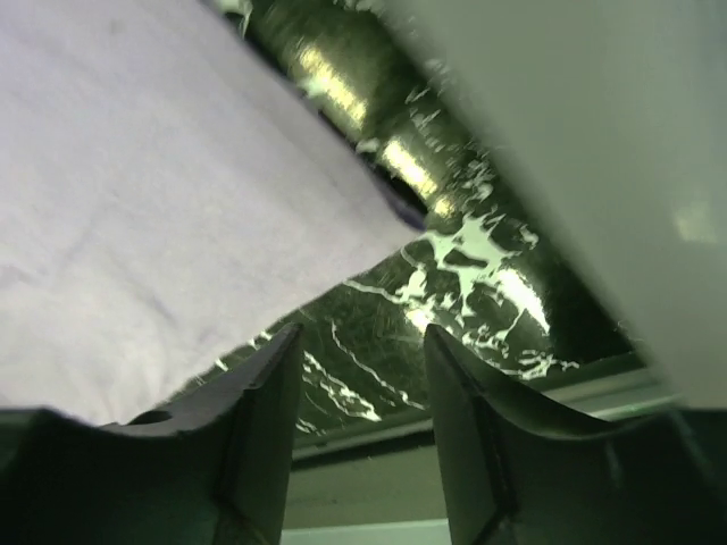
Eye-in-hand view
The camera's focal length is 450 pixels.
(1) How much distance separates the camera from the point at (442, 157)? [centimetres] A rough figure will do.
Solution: Around 15 cm.
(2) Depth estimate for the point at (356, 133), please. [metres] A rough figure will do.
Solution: Somewhere near 0.15 m.
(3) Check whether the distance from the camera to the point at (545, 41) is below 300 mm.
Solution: Yes
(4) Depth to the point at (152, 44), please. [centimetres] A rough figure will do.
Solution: 14 cm from the camera.
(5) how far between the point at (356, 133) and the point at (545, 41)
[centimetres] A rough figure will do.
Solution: 6 cm or so.
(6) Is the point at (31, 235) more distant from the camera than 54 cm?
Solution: No
